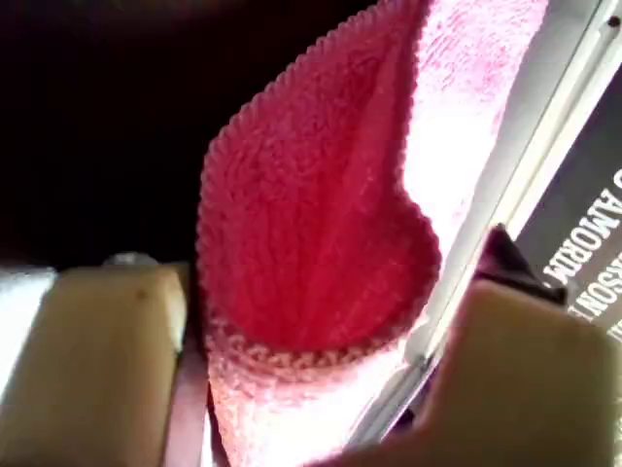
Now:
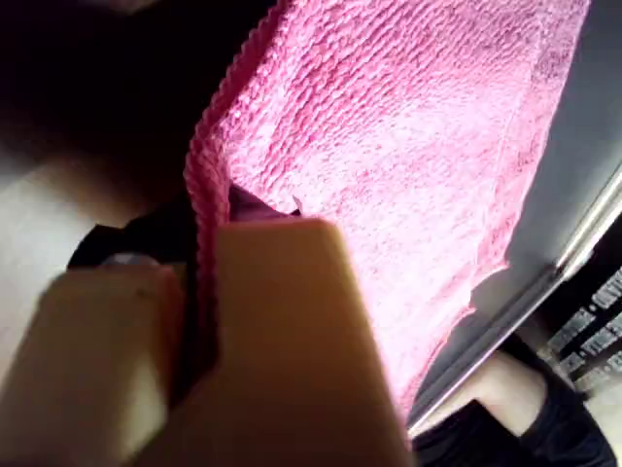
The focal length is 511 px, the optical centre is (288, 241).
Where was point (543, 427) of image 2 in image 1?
out of view
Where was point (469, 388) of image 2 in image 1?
out of view
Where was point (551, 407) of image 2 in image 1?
out of view
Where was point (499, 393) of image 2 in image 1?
out of view
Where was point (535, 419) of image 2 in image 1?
out of view
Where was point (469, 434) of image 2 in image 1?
out of view
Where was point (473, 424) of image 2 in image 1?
out of view
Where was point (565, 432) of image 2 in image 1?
out of view
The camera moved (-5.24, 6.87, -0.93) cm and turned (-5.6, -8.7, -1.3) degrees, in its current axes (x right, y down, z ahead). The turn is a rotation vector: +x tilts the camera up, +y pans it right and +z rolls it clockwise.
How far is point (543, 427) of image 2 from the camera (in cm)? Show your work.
In image 1: out of view, so can't triangulate
Estimated depth: about 86.5 cm
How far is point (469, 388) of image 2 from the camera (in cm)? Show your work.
In image 1: out of view, so can't triangulate
Estimated depth: about 85.2 cm
